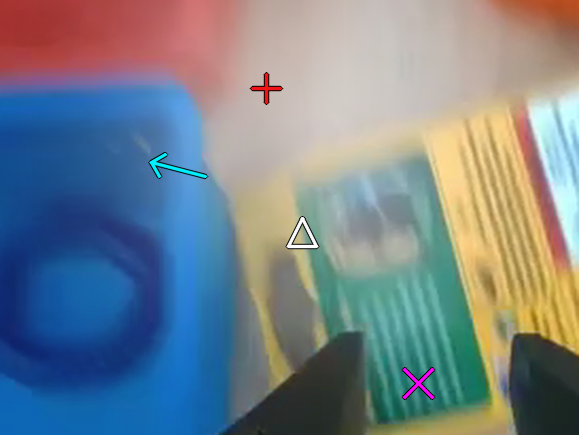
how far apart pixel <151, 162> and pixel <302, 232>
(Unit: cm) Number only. 3.7
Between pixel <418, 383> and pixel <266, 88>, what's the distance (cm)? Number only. 8.5
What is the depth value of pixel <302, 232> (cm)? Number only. 16.3
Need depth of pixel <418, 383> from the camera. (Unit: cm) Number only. 15.0
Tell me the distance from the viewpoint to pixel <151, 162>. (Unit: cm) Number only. 15.5
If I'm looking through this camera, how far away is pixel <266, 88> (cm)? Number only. 18.2
